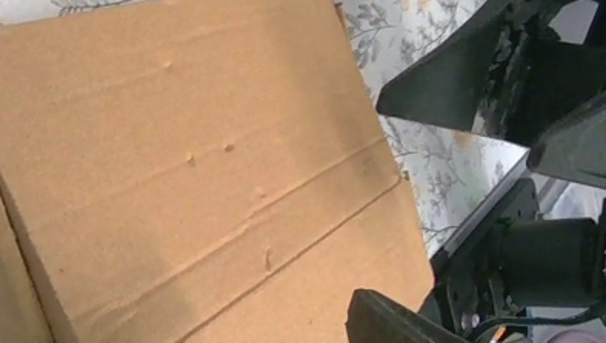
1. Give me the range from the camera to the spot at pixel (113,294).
15.7 cm
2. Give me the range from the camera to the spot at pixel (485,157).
54.3 cm
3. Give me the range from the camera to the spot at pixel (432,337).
11.4 cm
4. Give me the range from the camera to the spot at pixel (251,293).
19.5 cm
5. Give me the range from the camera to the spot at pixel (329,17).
27.0 cm
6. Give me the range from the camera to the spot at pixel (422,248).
28.5 cm
